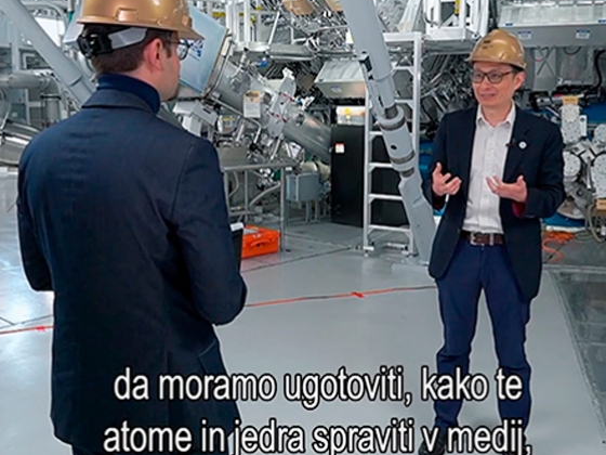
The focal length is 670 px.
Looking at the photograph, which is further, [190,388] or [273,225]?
[273,225]

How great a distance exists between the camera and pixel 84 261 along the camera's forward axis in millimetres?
1391

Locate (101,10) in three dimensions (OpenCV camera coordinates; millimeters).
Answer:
(-410, -442, 1363)

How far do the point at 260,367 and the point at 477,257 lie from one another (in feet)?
5.51

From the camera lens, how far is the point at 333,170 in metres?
8.54

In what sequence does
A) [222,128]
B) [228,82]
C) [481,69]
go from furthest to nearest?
1. [222,128]
2. [228,82]
3. [481,69]

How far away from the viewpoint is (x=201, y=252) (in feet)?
4.42

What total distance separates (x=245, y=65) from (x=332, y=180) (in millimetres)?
2124

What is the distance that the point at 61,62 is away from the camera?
528cm

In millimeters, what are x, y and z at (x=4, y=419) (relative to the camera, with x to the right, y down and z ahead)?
(-1428, 920, 3270)

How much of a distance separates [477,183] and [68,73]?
384 cm

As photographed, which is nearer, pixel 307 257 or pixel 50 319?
pixel 50 319

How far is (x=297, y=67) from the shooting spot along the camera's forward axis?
9.97 metres

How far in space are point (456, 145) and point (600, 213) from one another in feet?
17.8

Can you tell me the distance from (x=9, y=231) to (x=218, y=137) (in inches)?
110

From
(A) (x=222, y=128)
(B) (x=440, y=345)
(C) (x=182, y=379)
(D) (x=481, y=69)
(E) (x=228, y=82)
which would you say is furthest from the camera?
(A) (x=222, y=128)

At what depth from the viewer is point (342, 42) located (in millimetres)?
8841

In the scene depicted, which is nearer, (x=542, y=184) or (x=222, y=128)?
(x=542, y=184)

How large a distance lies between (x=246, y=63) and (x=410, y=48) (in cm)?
189

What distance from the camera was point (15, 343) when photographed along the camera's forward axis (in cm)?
429

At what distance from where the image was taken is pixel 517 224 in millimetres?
2591

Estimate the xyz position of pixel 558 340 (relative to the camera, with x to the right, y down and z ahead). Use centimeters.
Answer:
(166, 73, 432)

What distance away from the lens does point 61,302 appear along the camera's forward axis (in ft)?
4.82
